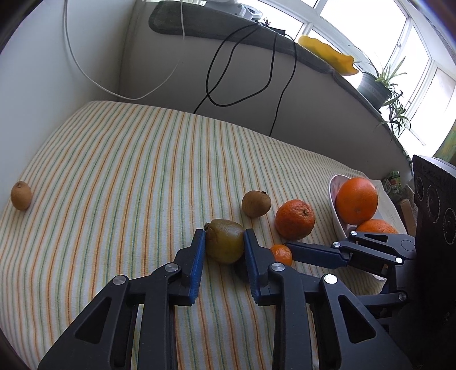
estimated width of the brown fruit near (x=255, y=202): 0.03 m
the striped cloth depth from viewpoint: 0.14 m
